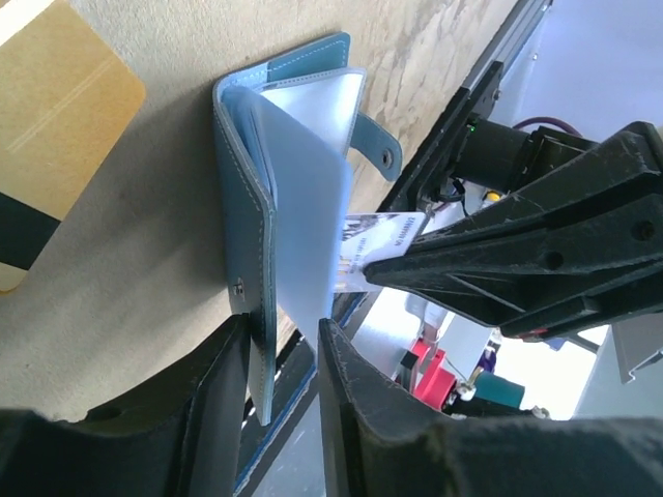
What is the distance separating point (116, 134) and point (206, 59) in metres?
0.062

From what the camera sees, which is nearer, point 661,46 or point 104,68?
point 104,68

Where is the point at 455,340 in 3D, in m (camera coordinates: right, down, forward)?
(0.680, 0.507, 2.495)

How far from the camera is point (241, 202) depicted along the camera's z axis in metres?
0.132

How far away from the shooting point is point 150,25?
123 millimetres

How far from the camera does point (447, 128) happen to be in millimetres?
433

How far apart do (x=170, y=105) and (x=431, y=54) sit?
0.242 meters

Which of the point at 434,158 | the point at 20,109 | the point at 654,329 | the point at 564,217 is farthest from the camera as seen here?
the point at 654,329

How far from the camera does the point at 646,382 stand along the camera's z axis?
2608mm

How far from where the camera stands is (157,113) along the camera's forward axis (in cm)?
13.8

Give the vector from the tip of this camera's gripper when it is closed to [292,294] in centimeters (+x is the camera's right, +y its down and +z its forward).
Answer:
(0.2, -0.9, 1.3)

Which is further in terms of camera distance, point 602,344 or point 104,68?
point 602,344

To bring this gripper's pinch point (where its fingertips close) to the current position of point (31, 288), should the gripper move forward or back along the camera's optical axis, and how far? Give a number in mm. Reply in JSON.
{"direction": "back", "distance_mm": 24}

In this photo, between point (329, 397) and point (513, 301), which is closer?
point (329, 397)

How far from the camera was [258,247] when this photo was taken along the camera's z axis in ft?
0.401

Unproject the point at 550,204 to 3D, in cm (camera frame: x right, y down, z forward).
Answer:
(9.3, -1.9, 19.4)

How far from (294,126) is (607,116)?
70.0 cm

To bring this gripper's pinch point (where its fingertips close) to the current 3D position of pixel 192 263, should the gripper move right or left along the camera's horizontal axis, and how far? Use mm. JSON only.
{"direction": "left", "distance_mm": 43}

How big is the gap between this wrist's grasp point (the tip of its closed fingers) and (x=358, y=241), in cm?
6.1

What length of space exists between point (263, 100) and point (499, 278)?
14.1 centimetres

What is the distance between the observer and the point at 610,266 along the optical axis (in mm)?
176

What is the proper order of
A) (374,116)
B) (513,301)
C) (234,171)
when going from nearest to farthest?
(234,171) → (513,301) → (374,116)

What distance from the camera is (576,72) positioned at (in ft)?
2.161

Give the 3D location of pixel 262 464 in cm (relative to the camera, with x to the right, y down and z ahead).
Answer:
(-5.9, 18.2, 37.0)

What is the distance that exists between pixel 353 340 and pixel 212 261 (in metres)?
0.280

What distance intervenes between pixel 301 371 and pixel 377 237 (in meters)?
0.203

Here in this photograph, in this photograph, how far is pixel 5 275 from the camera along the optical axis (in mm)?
87
